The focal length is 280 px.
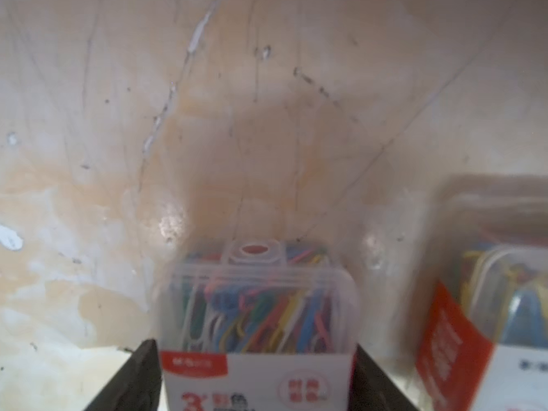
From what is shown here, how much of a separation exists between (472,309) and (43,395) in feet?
0.539

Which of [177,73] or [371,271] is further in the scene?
[371,271]

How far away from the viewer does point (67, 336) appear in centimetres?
10.0

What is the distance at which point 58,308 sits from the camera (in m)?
0.096

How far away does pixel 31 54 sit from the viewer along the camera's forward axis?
0.069 metres

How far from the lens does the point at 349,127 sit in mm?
78

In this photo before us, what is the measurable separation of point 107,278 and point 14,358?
0.205 feet

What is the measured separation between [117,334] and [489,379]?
11.6cm

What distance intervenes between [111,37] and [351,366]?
0.102 metres

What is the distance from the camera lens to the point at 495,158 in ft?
0.267

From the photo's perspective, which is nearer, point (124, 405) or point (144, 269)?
point (124, 405)

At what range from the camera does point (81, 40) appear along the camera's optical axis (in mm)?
68

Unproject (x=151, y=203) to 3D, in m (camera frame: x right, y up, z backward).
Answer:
(-0.039, 0.001, -0.083)

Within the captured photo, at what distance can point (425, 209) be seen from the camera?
8.6cm

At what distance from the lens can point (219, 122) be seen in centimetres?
7.6

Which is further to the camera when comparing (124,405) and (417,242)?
(417,242)

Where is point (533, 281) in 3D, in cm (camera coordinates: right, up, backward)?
(5.9, -1.6, -7.1)

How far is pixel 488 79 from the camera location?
7.5cm

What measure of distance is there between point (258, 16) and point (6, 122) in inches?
3.12

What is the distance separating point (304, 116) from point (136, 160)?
5.0 cm

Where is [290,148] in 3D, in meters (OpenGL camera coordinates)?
(0.004, 0.015, -0.079)
